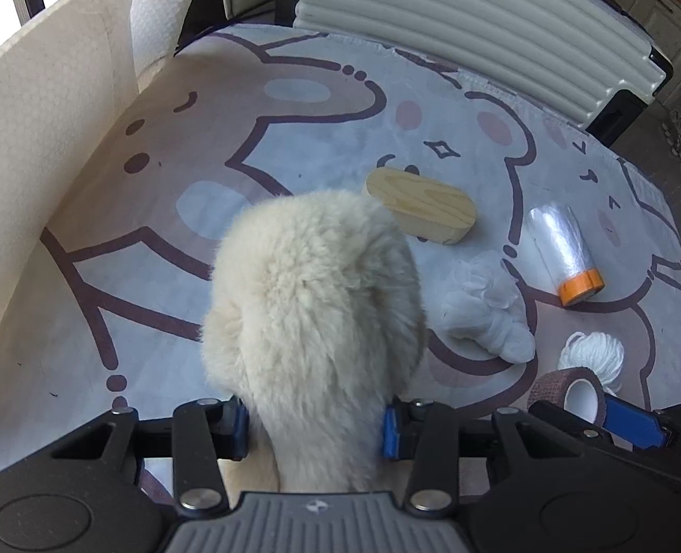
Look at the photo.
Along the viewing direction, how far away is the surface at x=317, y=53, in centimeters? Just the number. 39.2
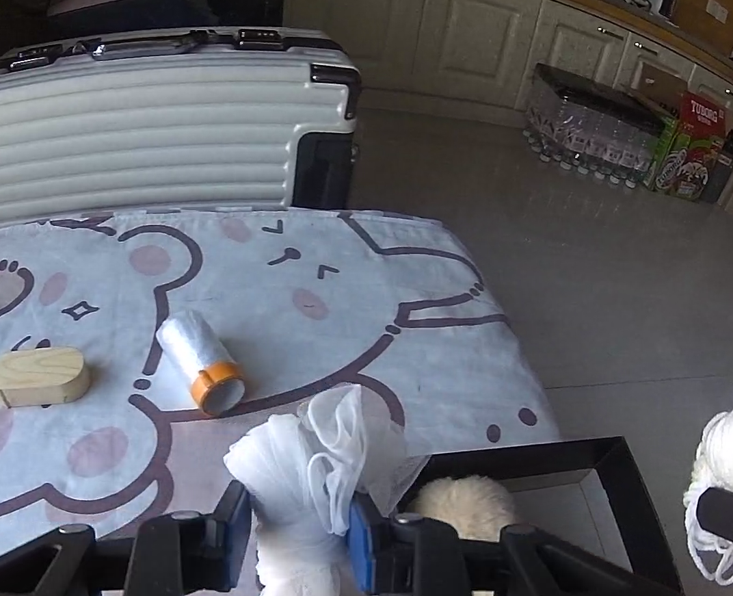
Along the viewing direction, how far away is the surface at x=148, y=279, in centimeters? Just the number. 48.1
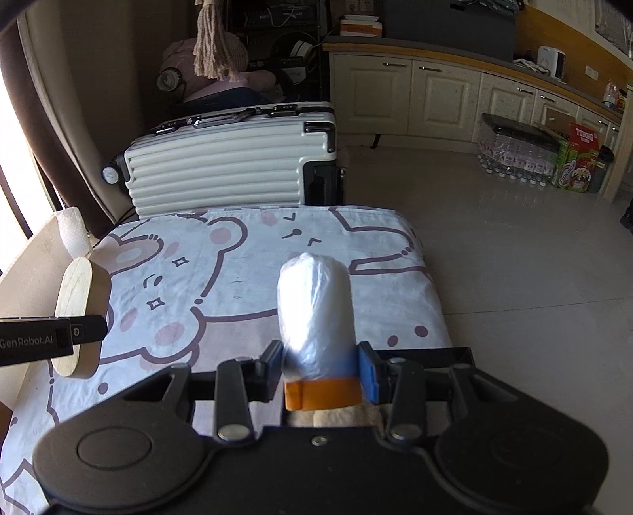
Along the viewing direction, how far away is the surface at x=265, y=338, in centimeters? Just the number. 32.1
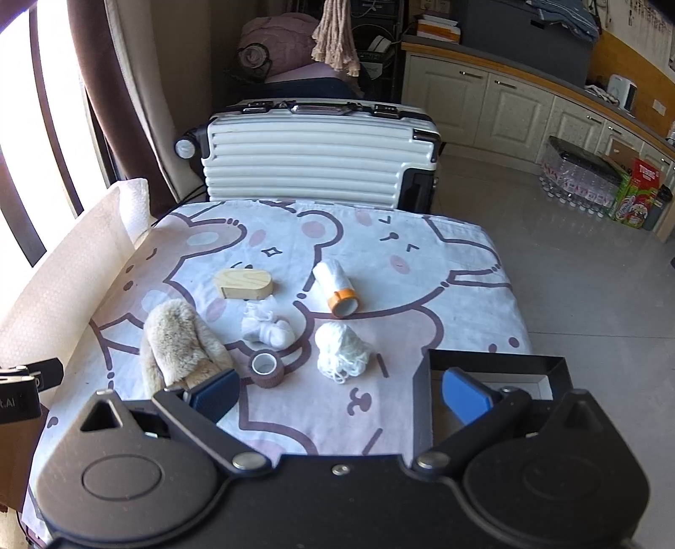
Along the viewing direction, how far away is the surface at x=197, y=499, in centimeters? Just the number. 4.2
